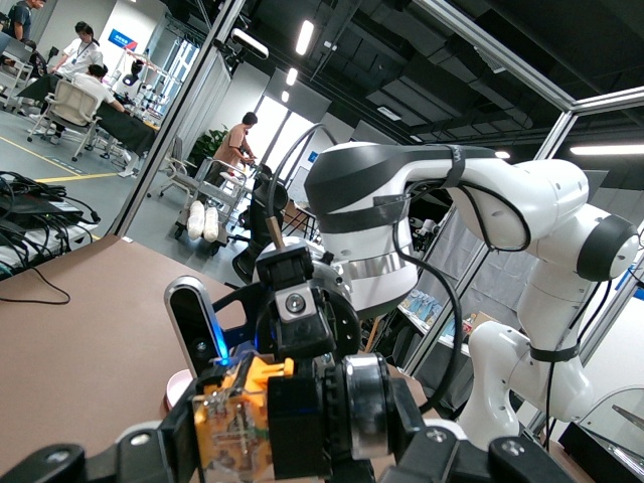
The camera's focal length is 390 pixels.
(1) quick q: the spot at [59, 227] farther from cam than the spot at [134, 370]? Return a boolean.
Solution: True
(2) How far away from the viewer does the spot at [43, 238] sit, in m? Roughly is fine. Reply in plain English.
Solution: The camera is 0.97 meters from the spot at [43, 238].
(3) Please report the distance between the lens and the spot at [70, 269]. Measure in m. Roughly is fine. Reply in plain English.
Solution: Somewhere near 0.95 meters.
